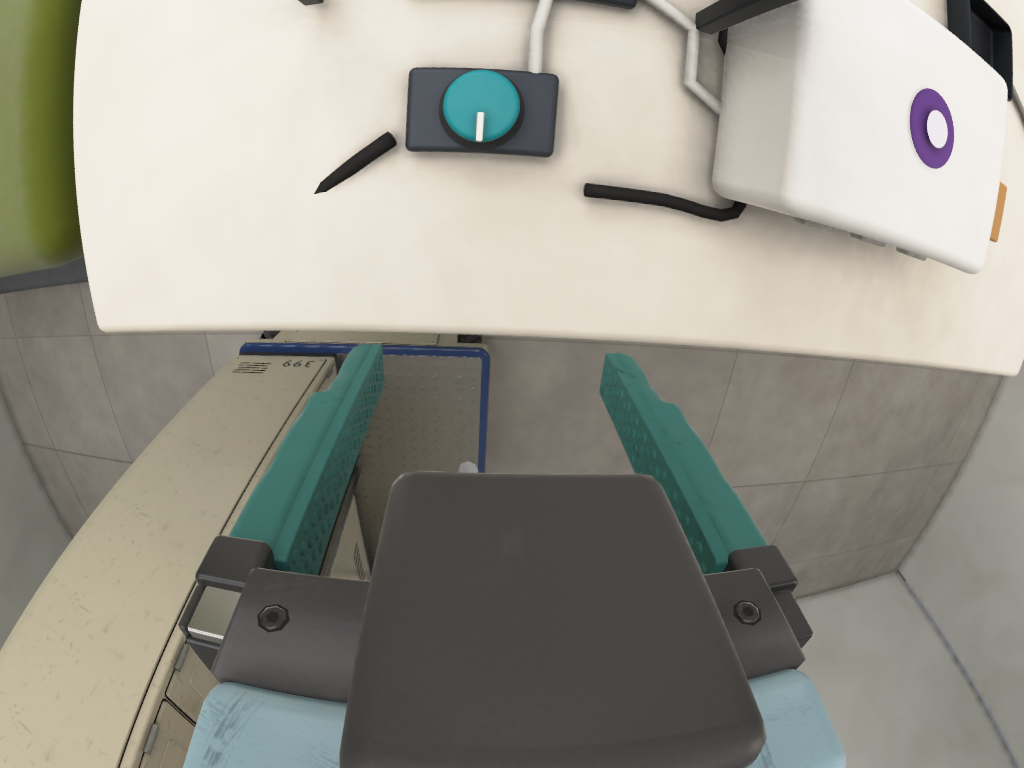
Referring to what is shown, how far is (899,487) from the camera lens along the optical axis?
5.212ft

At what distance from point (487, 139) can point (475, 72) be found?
43 mm

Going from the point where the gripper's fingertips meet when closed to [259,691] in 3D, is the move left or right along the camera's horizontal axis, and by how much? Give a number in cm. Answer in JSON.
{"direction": "left", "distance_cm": 2.4}

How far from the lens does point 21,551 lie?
1111 mm

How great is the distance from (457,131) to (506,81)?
43 mm

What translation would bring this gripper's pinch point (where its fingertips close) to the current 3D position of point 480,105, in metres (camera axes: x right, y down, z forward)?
(-0.012, -0.159, 0.071)

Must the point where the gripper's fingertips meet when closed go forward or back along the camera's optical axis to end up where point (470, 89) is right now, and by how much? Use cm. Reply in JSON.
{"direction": "forward", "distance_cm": 6.5}

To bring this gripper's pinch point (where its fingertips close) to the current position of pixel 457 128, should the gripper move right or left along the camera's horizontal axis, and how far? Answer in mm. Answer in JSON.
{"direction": "left", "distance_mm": 26}

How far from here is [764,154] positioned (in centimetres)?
22.7

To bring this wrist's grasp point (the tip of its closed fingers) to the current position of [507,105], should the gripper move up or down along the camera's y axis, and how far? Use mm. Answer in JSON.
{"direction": "up", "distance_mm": 159}

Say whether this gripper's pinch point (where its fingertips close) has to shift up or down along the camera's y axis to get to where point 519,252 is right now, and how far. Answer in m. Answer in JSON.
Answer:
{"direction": "up", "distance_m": 0.090}

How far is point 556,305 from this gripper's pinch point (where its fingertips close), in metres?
0.19

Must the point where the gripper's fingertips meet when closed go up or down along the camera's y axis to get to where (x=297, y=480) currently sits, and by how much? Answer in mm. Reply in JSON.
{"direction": "down", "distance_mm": 27}

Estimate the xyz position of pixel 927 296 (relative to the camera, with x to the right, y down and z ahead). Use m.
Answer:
(0.455, -0.096, 0.356)

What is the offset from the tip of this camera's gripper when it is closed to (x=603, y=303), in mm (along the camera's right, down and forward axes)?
(77, -56, 180)

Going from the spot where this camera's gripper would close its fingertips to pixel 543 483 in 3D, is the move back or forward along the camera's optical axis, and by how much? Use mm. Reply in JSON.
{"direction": "back", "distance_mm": 119}

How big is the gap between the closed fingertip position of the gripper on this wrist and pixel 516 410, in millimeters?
1088

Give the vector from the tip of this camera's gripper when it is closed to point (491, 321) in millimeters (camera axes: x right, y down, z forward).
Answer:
(-9, -42, 182)

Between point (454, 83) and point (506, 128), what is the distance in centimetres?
4.2

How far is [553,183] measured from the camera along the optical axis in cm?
30.4
